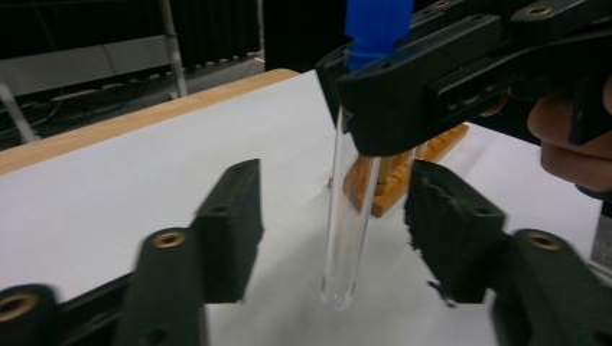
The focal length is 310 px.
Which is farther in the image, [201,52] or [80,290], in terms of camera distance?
[201,52]

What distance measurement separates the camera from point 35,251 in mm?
263

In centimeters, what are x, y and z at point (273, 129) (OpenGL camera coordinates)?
(-4.7, 6.4, -44.9)

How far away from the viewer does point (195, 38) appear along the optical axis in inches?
87.69

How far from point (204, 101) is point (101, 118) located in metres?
1.486

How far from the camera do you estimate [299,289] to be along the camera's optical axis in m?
0.247

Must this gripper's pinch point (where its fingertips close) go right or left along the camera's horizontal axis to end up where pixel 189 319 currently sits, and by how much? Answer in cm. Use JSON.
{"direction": "left", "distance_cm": 2.8}

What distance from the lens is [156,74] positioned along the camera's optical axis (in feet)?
7.076

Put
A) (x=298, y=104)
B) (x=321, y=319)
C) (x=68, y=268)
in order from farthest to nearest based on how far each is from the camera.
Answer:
(x=298, y=104), (x=68, y=268), (x=321, y=319)

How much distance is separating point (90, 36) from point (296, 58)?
1138mm

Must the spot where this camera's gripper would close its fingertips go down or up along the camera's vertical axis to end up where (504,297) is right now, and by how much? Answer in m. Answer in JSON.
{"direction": "down", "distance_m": 0.020}

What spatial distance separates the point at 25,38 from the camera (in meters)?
1.449

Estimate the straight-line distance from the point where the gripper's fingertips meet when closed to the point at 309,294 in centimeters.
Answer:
15.7

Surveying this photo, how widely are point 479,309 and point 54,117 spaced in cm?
211.1

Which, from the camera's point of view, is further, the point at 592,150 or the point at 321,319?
the point at 321,319

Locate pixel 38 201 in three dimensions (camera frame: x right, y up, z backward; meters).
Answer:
(-0.268, -0.027, -0.310)

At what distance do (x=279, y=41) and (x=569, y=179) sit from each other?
1.492 metres

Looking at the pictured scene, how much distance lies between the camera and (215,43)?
2369 mm

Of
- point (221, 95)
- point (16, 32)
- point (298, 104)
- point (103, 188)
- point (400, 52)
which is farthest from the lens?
point (16, 32)

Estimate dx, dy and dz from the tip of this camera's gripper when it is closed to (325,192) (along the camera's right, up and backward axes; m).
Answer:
(0.011, -0.013, -0.230)

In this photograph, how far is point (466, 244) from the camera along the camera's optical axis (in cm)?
7.3

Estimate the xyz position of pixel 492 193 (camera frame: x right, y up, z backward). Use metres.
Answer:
(0.212, -0.023, -0.354)

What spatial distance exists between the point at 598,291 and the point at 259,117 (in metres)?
0.452

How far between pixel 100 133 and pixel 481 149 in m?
0.543

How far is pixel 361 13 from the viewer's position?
7.2 centimetres

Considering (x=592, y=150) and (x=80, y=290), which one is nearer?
(x=592, y=150)

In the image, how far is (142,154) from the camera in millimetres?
383
